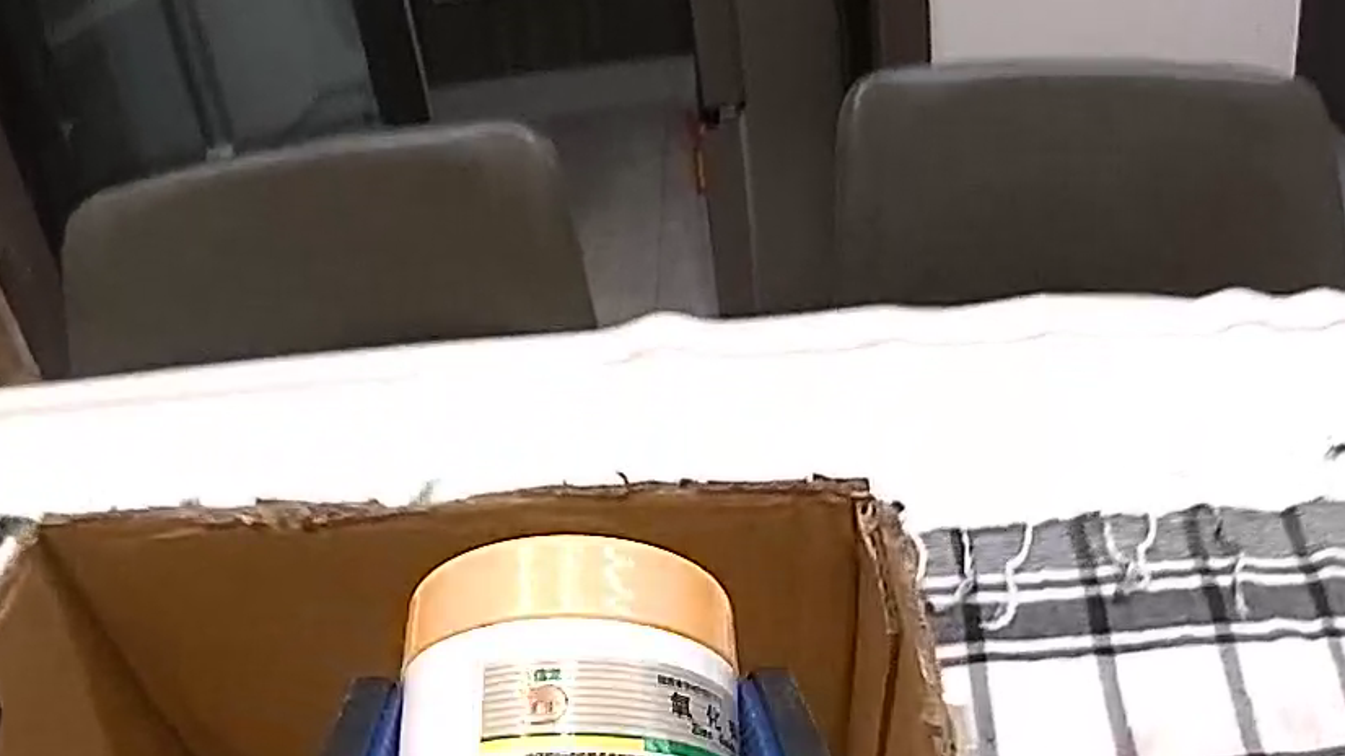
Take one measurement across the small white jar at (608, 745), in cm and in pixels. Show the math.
Physical size ≈ 3.5 cm
Edges: (400, 734), (738, 753)
Size in the image = √((738 - 400)² + (753 - 734)²) = 339 px
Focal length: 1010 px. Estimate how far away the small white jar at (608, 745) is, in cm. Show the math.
Distance from the camera = focal length · physical size / size in the image = 1010 · 3.5 / 339 = 10.4 cm
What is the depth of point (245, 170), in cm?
61.0
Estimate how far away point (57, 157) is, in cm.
157.2
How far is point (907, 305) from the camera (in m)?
0.59
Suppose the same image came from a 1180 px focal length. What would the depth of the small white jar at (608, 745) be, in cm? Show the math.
Distance from the camera = focal length · physical size / size in the image = 1180 · 3.5 / 339 = 12.2 cm
